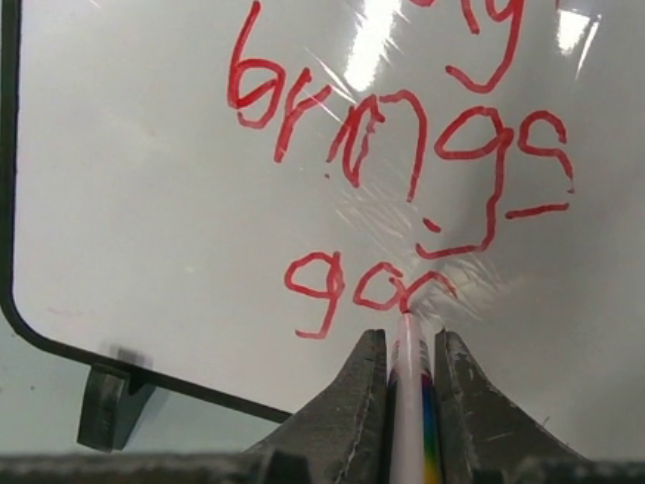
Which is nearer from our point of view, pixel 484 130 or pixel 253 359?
pixel 484 130

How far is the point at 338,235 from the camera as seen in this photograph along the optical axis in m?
0.204

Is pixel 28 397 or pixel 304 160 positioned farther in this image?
pixel 28 397

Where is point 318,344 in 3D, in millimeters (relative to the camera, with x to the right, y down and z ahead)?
(-1, 35, 217)

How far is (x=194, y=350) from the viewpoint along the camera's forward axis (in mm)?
230

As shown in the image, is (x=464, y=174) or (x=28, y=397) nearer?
(x=464, y=174)

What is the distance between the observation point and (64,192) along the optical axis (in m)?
0.224

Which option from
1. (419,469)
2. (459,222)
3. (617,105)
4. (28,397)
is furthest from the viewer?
(28,397)

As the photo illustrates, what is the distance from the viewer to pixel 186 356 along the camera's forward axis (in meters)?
0.231

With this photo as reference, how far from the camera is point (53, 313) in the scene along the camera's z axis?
24.0 cm

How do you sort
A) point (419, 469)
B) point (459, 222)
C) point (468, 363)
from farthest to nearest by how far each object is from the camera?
1. point (459, 222)
2. point (468, 363)
3. point (419, 469)

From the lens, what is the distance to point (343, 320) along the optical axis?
21.2cm

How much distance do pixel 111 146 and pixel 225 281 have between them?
55 millimetres

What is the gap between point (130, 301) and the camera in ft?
0.757

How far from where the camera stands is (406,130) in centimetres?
18.9

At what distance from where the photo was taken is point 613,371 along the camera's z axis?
19.2cm

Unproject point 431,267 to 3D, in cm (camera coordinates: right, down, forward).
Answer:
(3.5, 0.8, 19.9)

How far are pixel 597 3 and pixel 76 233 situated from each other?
179 mm

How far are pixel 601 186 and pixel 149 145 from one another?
14.0cm

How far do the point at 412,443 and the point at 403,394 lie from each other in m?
0.020

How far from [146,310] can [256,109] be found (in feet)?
0.269

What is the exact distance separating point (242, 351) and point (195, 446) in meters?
0.050

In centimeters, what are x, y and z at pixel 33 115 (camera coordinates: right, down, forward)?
(-9.0, -4.0, 21.8)
